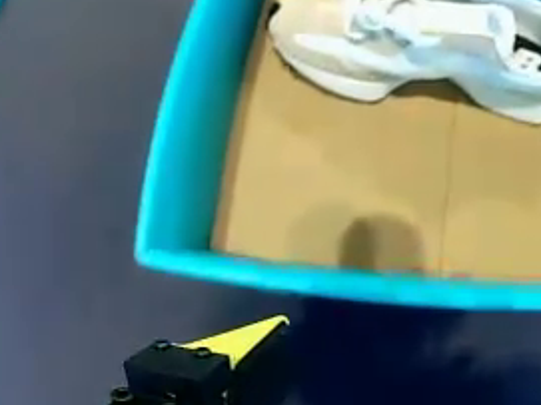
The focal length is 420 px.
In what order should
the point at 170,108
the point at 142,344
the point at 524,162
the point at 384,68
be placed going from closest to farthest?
the point at 170,108
the point at 384,68
the point at 524,162
the point at 142,344

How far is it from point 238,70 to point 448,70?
0.186 meters

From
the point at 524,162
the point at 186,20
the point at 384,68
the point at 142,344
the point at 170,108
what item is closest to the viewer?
the point at 170,108

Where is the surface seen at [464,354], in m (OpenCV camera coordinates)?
(0.168, 0.145, 0.342)

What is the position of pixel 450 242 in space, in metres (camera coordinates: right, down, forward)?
(0.159, 0.037, 0.349)

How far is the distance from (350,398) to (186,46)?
313 mm

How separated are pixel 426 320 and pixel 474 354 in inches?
2.32

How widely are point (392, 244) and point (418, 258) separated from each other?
0.027 m

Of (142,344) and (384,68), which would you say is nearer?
(384,68)

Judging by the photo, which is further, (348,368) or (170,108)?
(348,368)

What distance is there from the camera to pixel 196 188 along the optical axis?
0.319m

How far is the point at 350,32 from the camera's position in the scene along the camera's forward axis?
30.0cm

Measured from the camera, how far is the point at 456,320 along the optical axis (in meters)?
0.347

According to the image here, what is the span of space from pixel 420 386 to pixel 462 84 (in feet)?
0.928

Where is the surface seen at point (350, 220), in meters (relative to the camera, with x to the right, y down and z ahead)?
(0.070, 0.016, 0.363)

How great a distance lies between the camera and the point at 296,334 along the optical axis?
0.364 m

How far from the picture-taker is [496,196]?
1.141 feet

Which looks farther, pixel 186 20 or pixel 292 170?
pixel 186 20

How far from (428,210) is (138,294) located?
0.935ft

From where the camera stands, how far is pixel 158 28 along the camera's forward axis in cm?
41.6

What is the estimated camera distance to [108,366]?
0.384 meters

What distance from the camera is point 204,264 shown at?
24.0cm

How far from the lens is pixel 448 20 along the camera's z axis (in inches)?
11.40
